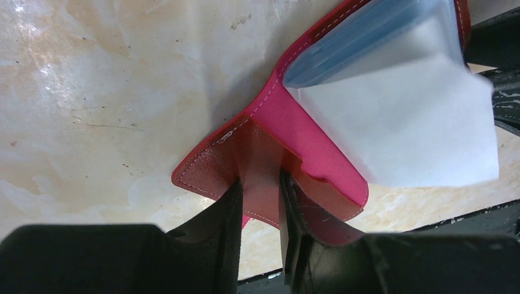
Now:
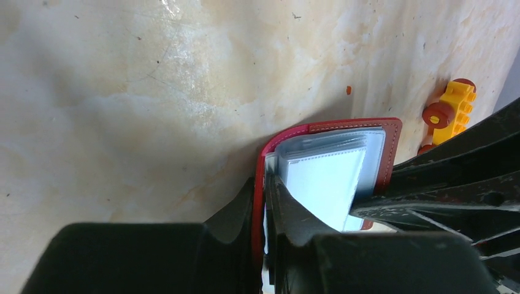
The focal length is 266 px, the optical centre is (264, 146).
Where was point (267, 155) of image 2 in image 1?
moved
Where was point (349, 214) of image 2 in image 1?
out of view
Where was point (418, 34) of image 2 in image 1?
out of view
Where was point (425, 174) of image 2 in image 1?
moved
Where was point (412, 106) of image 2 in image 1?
out of view
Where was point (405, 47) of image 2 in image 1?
out of view
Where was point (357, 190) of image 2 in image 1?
out of view
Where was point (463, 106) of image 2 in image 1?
out of view
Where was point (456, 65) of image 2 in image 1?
out of view
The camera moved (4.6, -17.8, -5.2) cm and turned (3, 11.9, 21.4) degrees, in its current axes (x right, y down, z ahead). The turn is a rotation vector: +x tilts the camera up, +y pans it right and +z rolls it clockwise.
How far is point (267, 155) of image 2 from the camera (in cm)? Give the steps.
Same point in image 1: it moved, so can't triangulate
Estimated depth: about 14.5 cm
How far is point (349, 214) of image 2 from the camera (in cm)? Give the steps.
Same point in image 1: out of view, so can't triangulate
Estimated depth: about 18.7 cm
